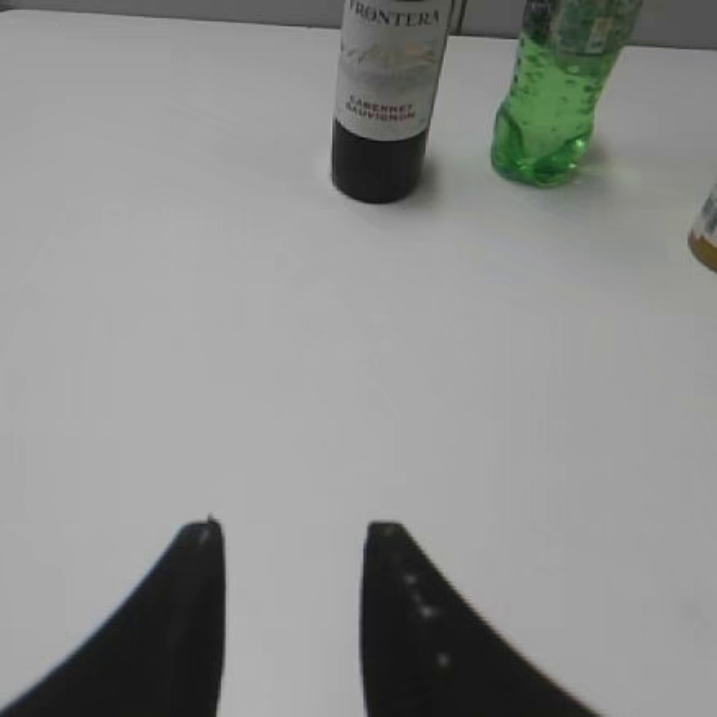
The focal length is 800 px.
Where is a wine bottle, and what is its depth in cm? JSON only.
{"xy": [393, 40], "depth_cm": 44.2}
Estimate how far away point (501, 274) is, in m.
0.488
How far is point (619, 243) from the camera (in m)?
0.506
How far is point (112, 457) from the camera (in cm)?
40.4
